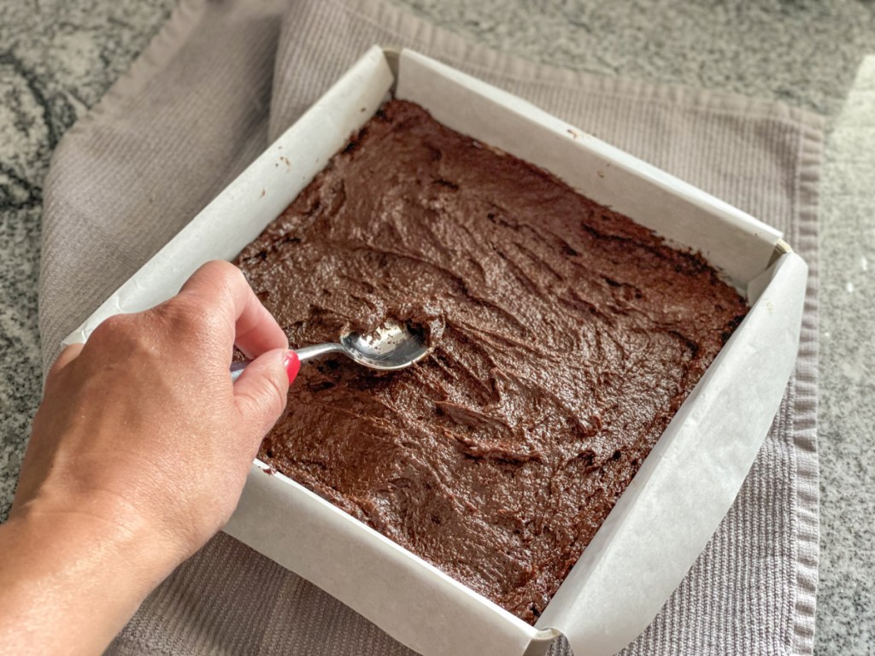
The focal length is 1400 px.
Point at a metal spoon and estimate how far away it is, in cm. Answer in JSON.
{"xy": [366, 348], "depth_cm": 55.7}
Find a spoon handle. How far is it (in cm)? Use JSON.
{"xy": [299, 352], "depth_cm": 53.3}
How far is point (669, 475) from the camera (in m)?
0.506
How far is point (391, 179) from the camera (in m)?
0.616
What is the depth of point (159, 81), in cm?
68.5
